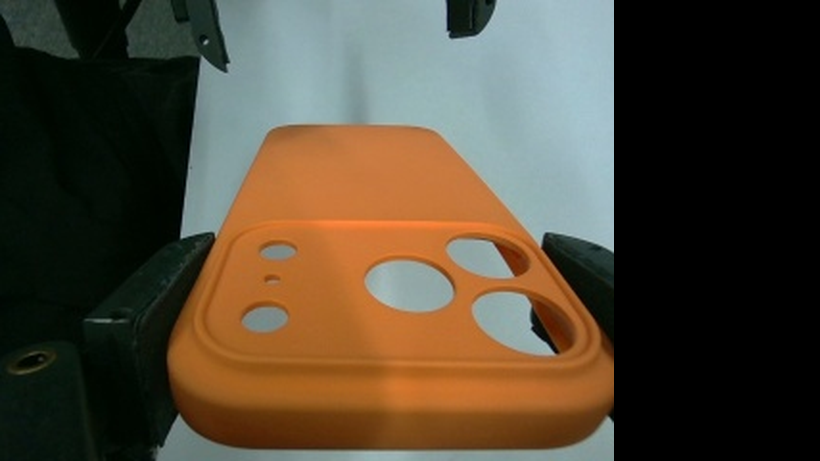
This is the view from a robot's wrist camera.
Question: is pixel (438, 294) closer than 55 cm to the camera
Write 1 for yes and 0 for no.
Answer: 1

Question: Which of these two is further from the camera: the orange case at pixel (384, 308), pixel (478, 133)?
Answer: pixel (478, 133)

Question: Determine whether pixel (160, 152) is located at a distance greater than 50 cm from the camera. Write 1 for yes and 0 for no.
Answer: 0

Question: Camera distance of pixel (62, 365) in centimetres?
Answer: 6.0

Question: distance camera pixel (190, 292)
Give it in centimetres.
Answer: 7.3

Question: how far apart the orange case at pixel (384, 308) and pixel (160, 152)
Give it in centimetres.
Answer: 32.0

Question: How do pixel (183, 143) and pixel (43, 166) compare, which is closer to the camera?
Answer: pixel (43, 166)

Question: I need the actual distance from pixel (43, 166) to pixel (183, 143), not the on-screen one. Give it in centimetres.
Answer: 11.4

